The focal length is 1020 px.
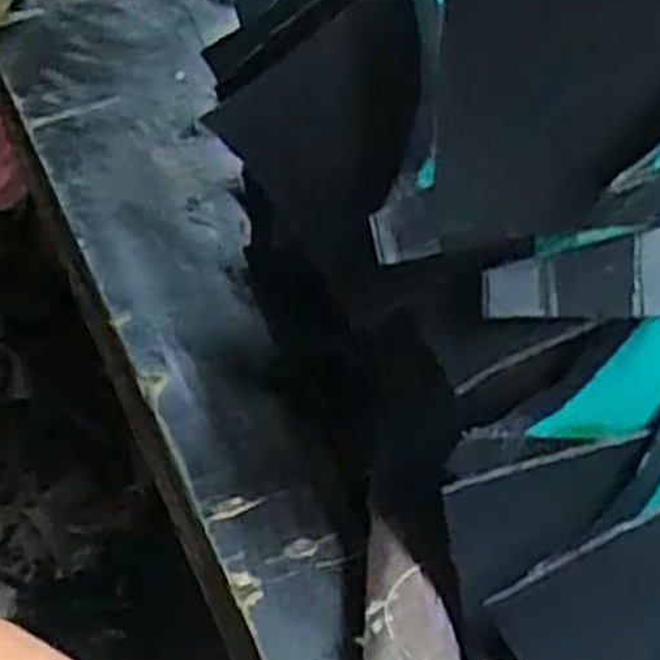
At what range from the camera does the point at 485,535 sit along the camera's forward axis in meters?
0.353

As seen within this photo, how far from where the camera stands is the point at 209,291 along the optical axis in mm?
451

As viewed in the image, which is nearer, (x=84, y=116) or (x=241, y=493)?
(x=241, y=493)

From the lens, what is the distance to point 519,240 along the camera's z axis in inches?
12.71

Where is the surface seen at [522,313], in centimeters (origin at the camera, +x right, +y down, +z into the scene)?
(5.9, -0.4, 32.3)

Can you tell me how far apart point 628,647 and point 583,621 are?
0.051ft

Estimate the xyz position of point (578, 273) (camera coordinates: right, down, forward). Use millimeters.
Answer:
(76, -17, 327)

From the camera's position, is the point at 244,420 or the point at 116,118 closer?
the point at 244,420

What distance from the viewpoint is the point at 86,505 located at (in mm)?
1157

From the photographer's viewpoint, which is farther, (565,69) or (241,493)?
(241,493)

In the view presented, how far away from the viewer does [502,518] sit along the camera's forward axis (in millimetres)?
353

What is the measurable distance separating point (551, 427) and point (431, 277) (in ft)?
0.218

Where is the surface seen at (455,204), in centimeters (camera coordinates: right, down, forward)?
(3.7, -3.7, 31.7)

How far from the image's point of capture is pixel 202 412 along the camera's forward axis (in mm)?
413

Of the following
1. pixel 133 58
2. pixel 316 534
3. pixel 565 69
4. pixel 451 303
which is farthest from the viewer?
pixel 133 58

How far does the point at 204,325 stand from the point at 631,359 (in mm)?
181

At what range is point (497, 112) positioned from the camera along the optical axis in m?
0.300

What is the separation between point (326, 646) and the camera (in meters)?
0.356

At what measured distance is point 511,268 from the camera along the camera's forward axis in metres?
0.328

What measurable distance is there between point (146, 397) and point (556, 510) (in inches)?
6.64

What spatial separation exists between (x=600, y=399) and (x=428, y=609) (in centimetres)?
9.1

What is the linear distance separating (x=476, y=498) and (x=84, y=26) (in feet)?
1.181

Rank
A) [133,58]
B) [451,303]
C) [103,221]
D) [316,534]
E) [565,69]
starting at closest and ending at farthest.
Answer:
[565,69] → [451,303] → [316,534] → [103,221] → [133,58]
